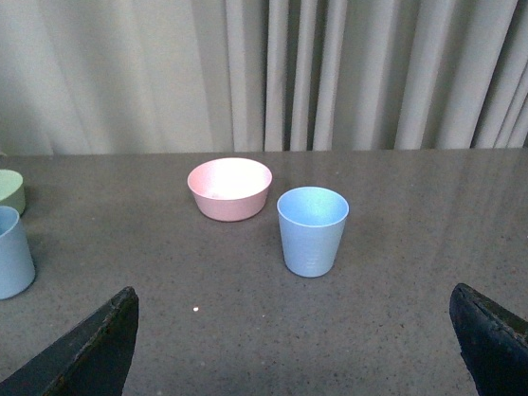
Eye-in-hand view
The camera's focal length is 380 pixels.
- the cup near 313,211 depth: 17.6 inches
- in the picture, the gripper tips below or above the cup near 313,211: below
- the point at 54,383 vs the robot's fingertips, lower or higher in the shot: lower
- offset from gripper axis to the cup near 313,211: 2.0 inches to the right and 6.1 inches down
